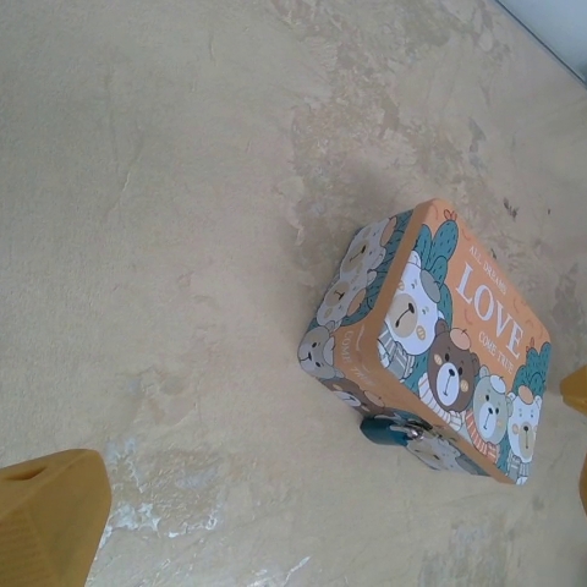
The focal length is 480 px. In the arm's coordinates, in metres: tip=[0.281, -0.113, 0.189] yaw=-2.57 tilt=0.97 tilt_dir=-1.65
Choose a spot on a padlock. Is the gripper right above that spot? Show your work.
Padlock: at (379, 429)
Where the gripper would land: (86, 434)
Gap right in the picture ~ 0.179 m
Gap up in the picture ~ 0.003 m
Picture right, in the arm's axes = (cos(yaw), sin(yaw)) = (cos(-2.57), sin(-2.57)) = (-0.841, -0.541)
Picture up, in the arm's axes = (-sin(yaw), cos(yaw)) = (0.541, -0.841)
Move = gap right * picture right + gap up * picture up = 0.179 * (-0.841, -0.541) + 0.003 * (0.541, -0.841) = (-0.149, -0.099) m
New position = tip + move = (0.281, -0.113) + (-0.149, -0.099) = (0.132, -0.212) m
Length of the move = sqrt((-0.149)**2 + (-0.099)**2) = 0.179 m
Lined up (within 0.02 m)? 0.179 >= 0.02, so no
